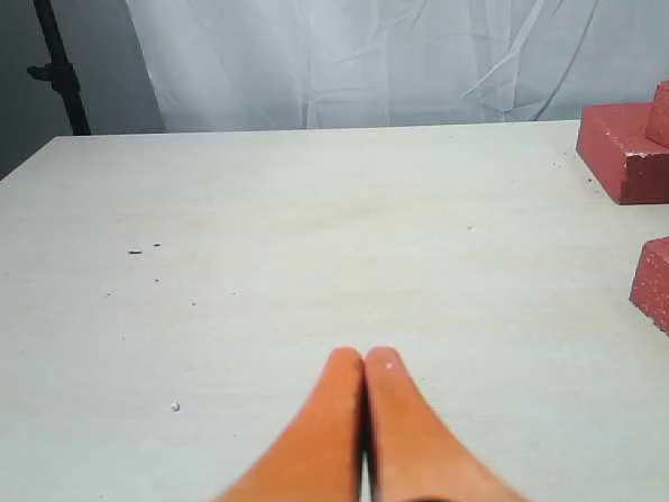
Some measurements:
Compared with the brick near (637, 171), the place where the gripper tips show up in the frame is lower.
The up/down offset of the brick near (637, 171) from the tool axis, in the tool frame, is 4 cm down.
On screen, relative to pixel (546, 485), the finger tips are higher.
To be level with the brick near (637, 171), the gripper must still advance 36 cm.
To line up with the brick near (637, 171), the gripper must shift right.
